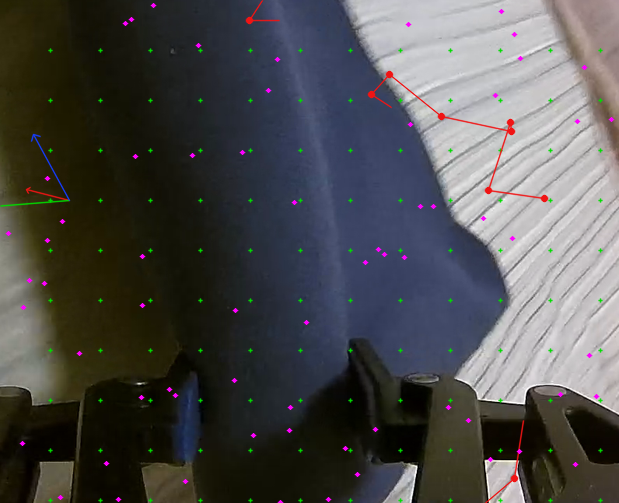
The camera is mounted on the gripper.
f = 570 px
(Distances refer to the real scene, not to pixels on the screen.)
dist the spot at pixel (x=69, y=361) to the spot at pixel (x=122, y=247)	5.1cm
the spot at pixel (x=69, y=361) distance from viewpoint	20.5cm
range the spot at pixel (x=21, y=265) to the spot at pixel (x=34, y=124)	5.7cm
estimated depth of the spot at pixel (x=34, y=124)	21.0cm
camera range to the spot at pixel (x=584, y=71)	56.4cm
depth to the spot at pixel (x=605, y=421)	8.1cm
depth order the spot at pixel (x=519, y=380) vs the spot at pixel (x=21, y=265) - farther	the spot at pixel (x=519, y=380)
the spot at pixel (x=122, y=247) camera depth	22.4cm
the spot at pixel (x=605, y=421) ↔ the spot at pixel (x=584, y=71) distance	59.1cm
